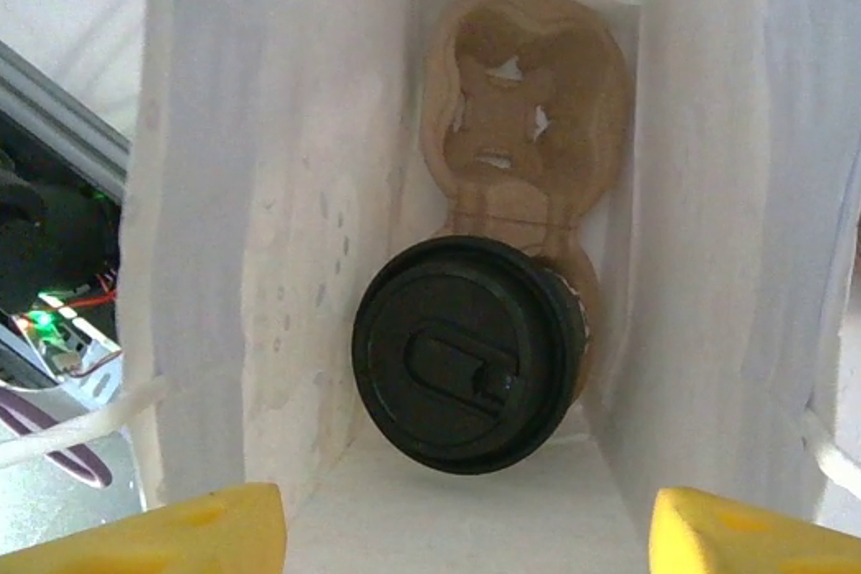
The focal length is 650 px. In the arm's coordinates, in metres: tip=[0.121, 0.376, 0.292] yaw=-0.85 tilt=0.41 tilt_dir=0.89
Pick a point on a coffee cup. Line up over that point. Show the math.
Coffee cup: pixel (465, 356)
Spot straight below the gripper: (491, 360)
Gap right in the image: about -0.009 m
Gap up in the image: about 0.001 m
Image right, in the arm's axes = (cos(yaw), sin(yaw)) = (cos(-0.85), sin(-0.85)) = (0.660, -0.751)
Image up, in the arm's axes = (-sin(yaw), cos(yaw)) = (0.751, 0.660)
Move = gap right * image right + gap up * image up = -0.009 * (0.660, -0.751) + 0.001 * (0.751, 0.660) = (-0.005, 0.007) m
New position = tip + move = (0.121, 0.376) + (-0.005, 0.007) = (0.116, 0.383) m
Distance to move = sqrt((-0.005)^2 + 0.007^2) = 0.009 m
Lined up before moving (within 0.02 m)? 0.009 < 0.02, so yes
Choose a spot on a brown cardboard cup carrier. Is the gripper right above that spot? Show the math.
Brown cardboard cup carrier: pixel (521, 104)
Spot straight below the gripper: (491, 360)
Gap right in the image: about 0.011 m
Gap up in the image: about 0.113 m
Image right, in the arm's axes = (cos(yaw), sin(yaw)) = (cos(-0.85), sin(-0.85)) = (0.660, -0.751)
Image up, in the arm's axes = (-sin(yaw), cos(yaw)) = (0.751, 0.660)
Move = gap right * image right + gap up * image up = 0.011 * (0.660, -0.751) + 0.113 * (0.751, 0.660) = (0.092, 0.066) m
New position = tip + move = (0.121, 0.376) + (0.092, 0.066) = (0.213, 0.442) m
Distance to move = sqrt(0.092^2 + 0.066^2) = 0.113 m
Lined up (within 0.02 m)? 0.113 >= 0.02, so no
